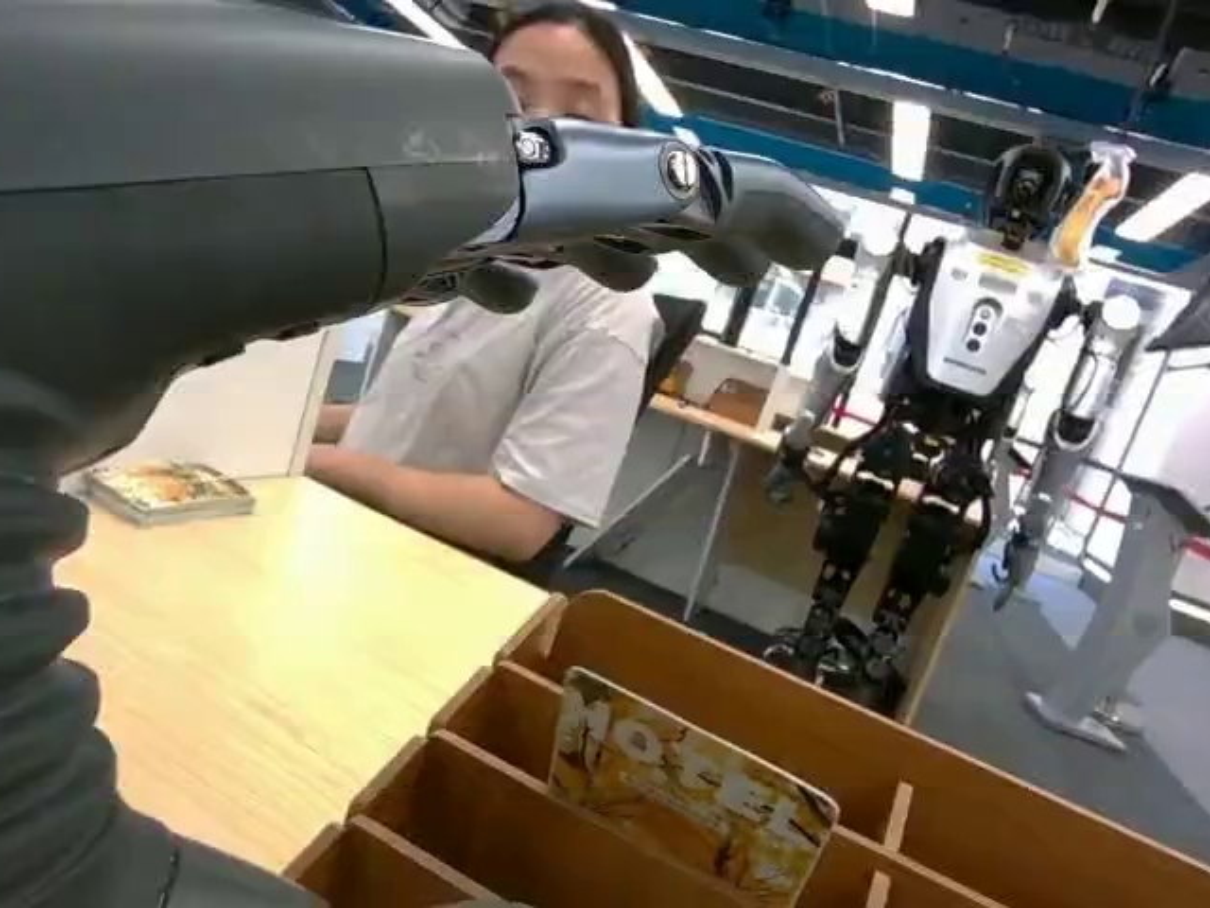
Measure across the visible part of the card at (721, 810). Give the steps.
Real span ≈ 4.6 cm
Opposite edges: (557, 721), (816, 862)
Span in pixels = √((816 − 557)² + (862 − 721)²) = 295 px
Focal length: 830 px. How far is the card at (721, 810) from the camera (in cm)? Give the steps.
Depth = focal length × real span / span in pixels = 830 × 4.6 / 295 = 12.9 cm
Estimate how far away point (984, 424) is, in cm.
192.1
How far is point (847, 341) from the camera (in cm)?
193.4
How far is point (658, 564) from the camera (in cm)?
291.4
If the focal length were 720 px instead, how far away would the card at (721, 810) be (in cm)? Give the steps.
Depth = focal length × real span / span in pixels = 720 × 4.6 / 295 = 11.2 cm
